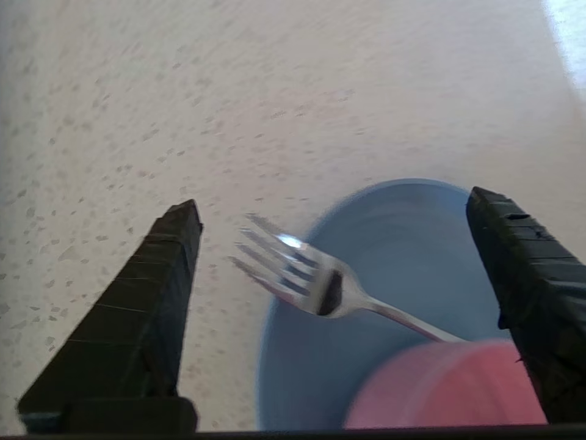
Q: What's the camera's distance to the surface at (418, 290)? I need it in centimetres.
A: 22.6 centimetres, roughly.
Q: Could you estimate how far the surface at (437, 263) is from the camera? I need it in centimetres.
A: It's about 23.5 centimetres away.
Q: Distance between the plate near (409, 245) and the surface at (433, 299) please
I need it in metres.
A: It's about 0.035 metres.
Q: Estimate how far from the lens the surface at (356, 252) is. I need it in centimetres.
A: About 21.3 centimetres from the camera.
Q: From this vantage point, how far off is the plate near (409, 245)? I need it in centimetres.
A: Roughly 22.9 centimetres.
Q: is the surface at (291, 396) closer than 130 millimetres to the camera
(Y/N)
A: N
